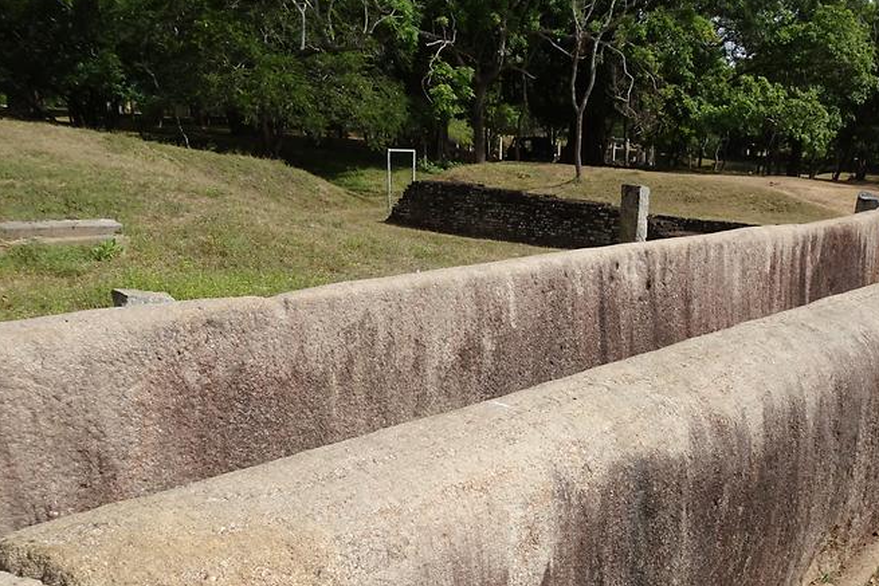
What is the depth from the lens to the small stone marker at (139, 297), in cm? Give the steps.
Edge pixels: (111, 298), (174, 298)
Actual size parallel to the image plane ≈ 40.9 cm
Apparent size = 174 - 111 = 63 px
Focal length ≈ 830 px
Depth = focal length · actual size / apparent size = 830 · 40.9 / 63 = 538.8 cm
